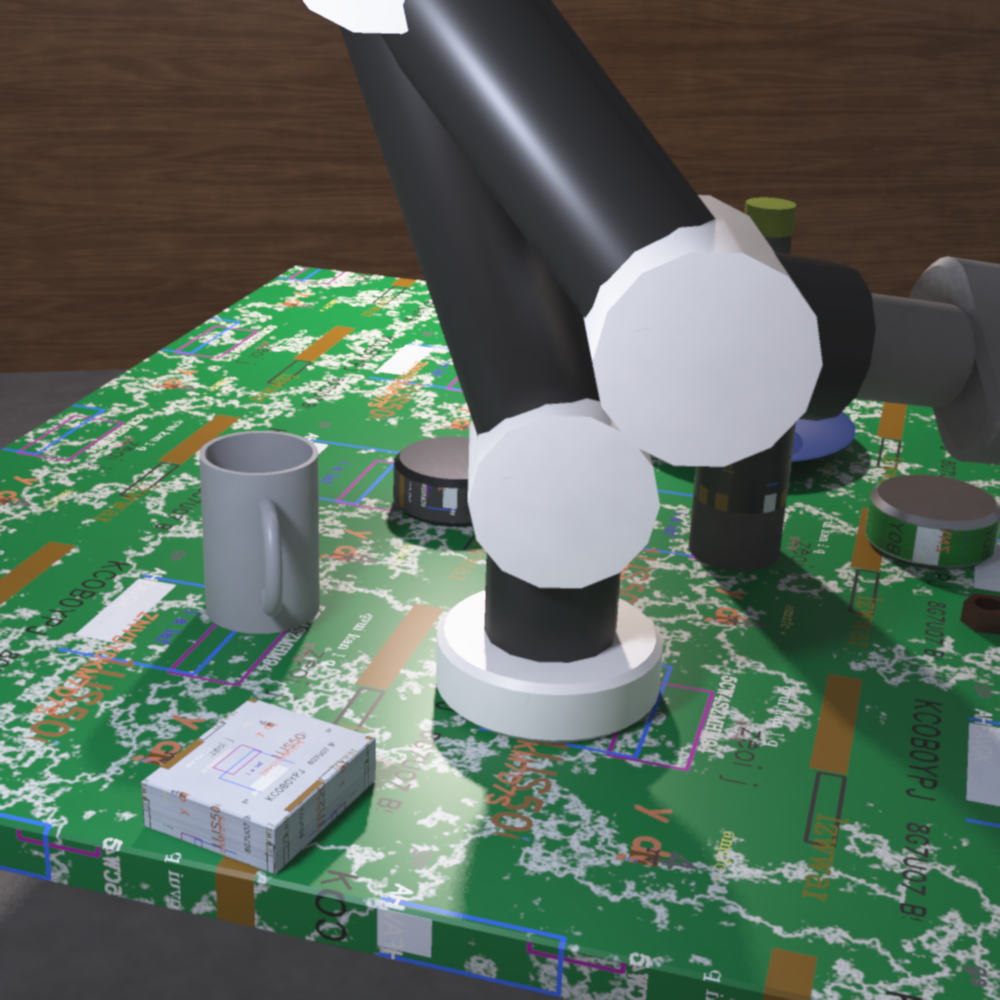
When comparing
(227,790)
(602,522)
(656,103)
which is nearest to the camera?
(227,790)

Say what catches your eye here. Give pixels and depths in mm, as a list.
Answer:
- can (933, 522): 1014 mm
- box (259, 784): 732 mm

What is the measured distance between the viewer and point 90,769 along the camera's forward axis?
78.3 cm

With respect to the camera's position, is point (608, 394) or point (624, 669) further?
point (624, 669)

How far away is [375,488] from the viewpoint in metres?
1.12

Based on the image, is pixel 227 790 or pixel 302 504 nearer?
pixel 227 790

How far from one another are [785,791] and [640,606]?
0.665 feet

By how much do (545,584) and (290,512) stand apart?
177 millimetres

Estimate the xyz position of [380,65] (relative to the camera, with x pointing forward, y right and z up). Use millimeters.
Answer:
(710, -54, 195)

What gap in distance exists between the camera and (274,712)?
790mm

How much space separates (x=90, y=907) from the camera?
1.88 meters

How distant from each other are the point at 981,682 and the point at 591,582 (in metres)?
0.26

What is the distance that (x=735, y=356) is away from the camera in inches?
25.41

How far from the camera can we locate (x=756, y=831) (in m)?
0.76

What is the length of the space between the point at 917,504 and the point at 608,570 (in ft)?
1.09

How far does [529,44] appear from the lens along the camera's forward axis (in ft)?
2.19

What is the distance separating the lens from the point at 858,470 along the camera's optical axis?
3.871ft

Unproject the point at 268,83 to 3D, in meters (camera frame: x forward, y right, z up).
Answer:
(3.441, -0.503, 0.905)
